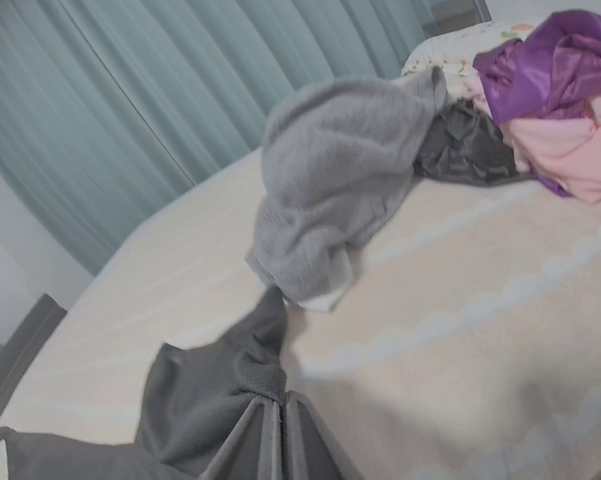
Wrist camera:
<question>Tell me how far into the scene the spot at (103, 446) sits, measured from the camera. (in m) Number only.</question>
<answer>0.133</answer>
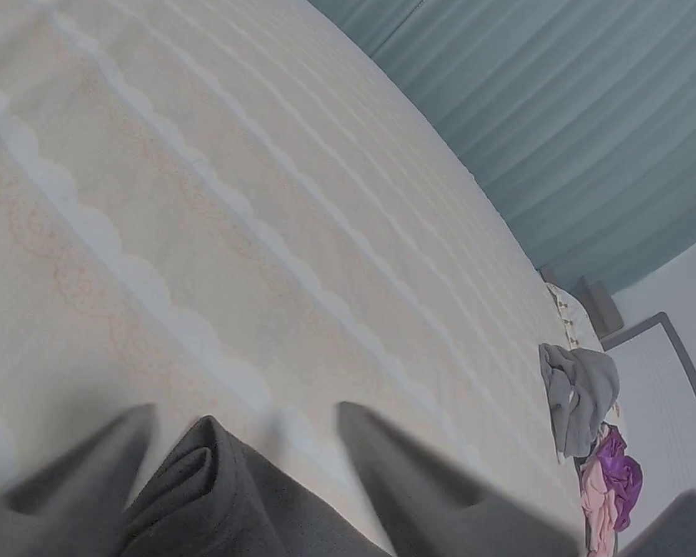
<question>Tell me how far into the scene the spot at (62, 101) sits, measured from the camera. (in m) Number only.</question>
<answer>0.102</answer>
